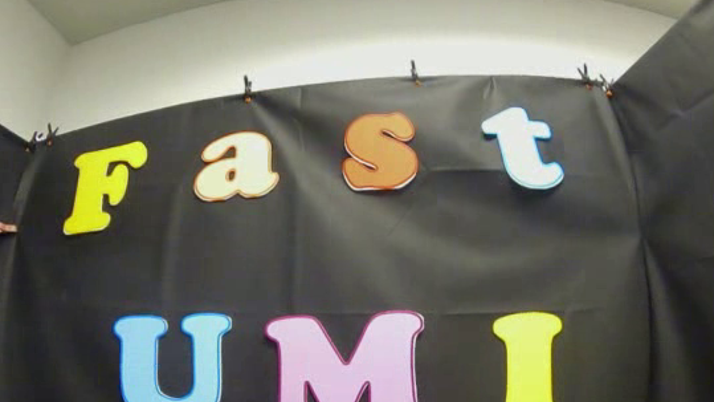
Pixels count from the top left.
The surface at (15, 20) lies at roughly 63.3 inches from the camera.
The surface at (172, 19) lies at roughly 87.2 inches from the camera.
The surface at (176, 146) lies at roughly 47.2 inches from the camera.
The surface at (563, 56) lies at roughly 75.7 inches from the camera.
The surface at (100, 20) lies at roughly 82.1 inches from the camera.
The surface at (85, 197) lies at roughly 44.5 inches from the camera.
